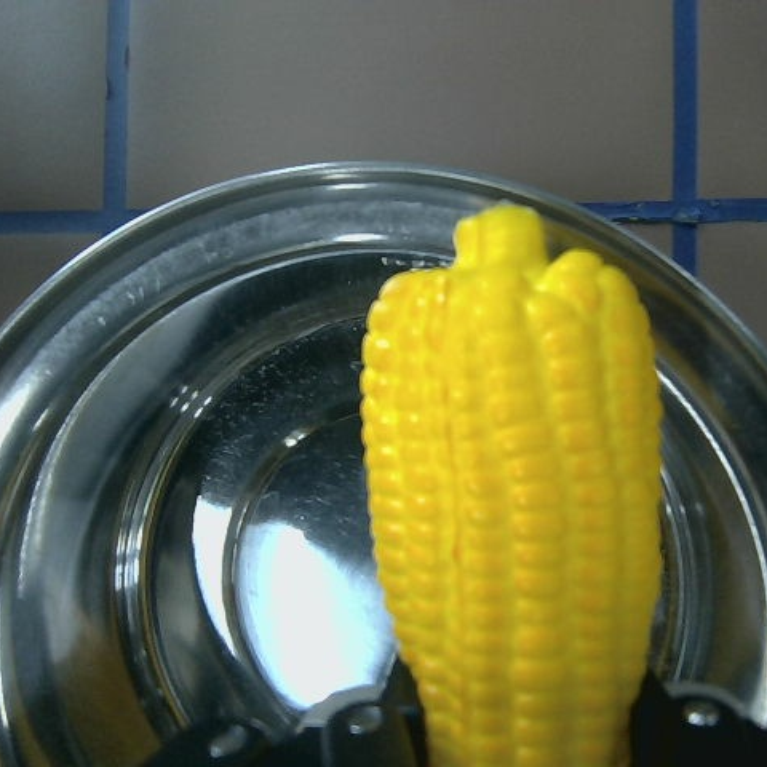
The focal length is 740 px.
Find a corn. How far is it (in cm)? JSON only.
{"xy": [512, 398], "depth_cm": 11.8}
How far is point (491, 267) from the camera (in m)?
0.12
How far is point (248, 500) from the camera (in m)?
0.27
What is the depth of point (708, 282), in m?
0.30
